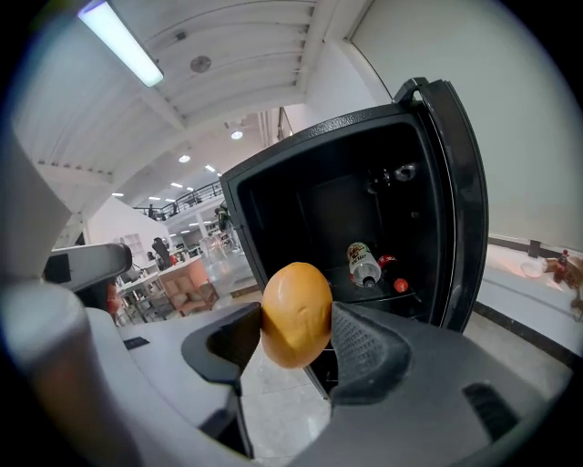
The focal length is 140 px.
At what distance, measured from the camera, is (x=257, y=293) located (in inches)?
77.50

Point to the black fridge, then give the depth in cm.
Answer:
[364,210], 45.9 cm

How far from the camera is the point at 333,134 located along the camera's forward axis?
17.9 cm

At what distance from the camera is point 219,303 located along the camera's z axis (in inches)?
77.49

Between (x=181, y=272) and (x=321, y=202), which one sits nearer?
(x=321, y=202)

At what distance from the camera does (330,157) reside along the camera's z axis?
24.5cm

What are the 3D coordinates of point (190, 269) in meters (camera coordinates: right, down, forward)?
(-1.513, 0.501, 1.732)

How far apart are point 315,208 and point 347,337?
0.474 m

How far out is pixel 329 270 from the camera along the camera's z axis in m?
0.550

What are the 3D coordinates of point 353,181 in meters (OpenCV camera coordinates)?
(0.212, -0.191, 0.443)

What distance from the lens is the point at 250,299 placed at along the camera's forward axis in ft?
6.097

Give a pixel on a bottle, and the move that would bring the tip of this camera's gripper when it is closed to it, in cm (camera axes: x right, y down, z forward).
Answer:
(363, 263), offset (19.4, 2.1, 23.8)

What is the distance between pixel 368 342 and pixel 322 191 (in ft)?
1.602

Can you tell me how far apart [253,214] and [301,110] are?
3.110m

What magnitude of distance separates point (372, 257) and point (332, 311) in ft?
1.048

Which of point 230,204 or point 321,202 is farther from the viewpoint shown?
point 321,202

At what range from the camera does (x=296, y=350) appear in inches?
3.65

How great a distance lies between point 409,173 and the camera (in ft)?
0.593

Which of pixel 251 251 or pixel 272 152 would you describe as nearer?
pixel 272 152
